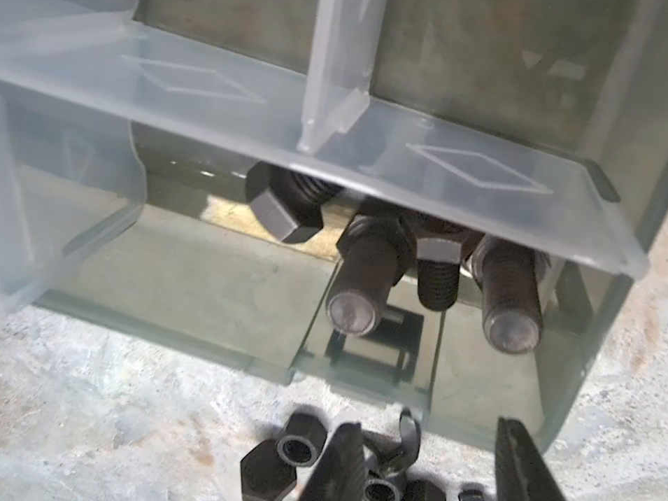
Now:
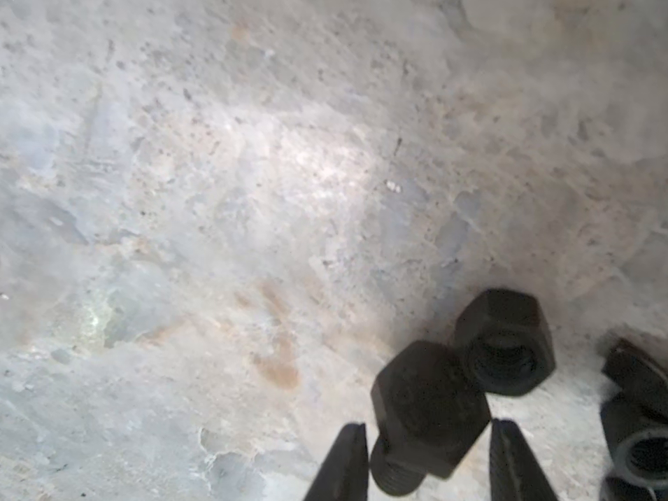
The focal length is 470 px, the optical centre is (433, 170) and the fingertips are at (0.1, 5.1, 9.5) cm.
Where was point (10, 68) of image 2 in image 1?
[67, 327]
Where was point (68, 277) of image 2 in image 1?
[94, 414]
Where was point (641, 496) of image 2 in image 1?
out of view
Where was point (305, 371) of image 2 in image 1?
[217, 457]
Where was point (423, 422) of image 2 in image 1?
[258, 482]
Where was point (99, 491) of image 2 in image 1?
out of view
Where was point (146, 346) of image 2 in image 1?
[135, 447]
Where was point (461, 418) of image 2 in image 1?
[279, 479]
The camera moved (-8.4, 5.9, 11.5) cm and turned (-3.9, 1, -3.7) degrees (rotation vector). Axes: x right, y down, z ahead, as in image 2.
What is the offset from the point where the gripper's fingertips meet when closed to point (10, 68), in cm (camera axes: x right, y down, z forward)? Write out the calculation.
Match in image 1: (67, 327)
Lens distortion: small, but non-square pixels can throw off triangulation
Estimated depth ≈ 9.5 cm
Right of the camera ≈ -8.6 cm
Down from the camera ≈ -1.9 cm
Offset = (right, down, depth) - fingertips = (-8.6, -1.9, 9.5) - (0.1, 5.1, 9.5) = (-8.7, -7.0, 0.0) cm
Between the fingers? no
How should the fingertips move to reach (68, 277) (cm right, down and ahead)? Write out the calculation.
Match in image 1: (94, 414)
Lens distortion: small, but non-square pixels can throw off triangulation
Estimated depth ≈ 11.6 cm
Right of the camera ≈ -9.0 cm
Down from the camera ≈ 2.4 cm
Offset = (right, down, depth) - fingertips = (-9.0, 2.4, 11.6) - (0.1, 5.1, 9.5) = (-9.1, -2.7, 2.1) cm
Between the fingers? no
